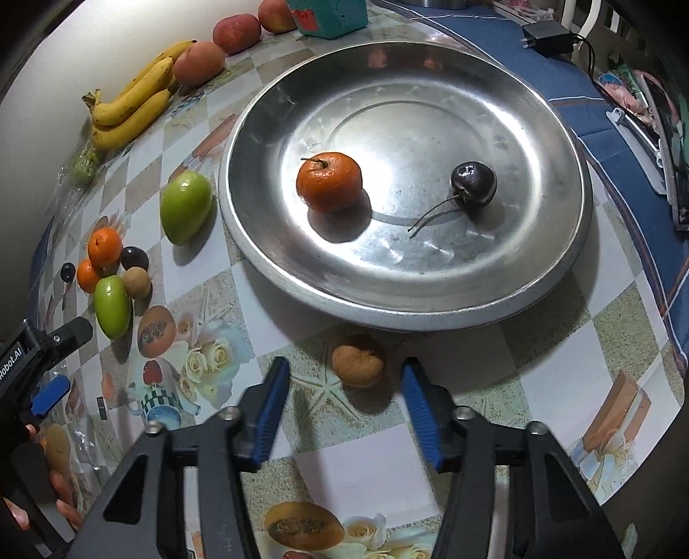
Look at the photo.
Question: Give me the range from the camera to the surface at (x=393, y=395). I need it in millimeters. Roughly is fine. Leave out the unit.
Answer: 127

Question: What distance separates the surface at (x=218, y=262) from the camera, in millimeters? Roughly is fine. Leave out the unit.
Answer: 164

Question: Say whether the surface at (x=159, y=329) is located less than 360 millimetres from the camera that shot this. Write 1 for yes and 0 for no.
Answer: 1

Question: What is the depth value of the surface at (x=149, y=293), in millimeters? Roughly is fine. Leave out the unit.
Answer: 175

Question: Of the surface at (x=498, y=350) and the surface at (x=452, y=193), which is a longer way from the camera?
Answer: surface at (x=452, y=193)

Question: I'd like the distance from the camera to the surface at (x=526, y=157). I need it in millimeters. Roughly is fine. Leave out the unit.
Answer: 132

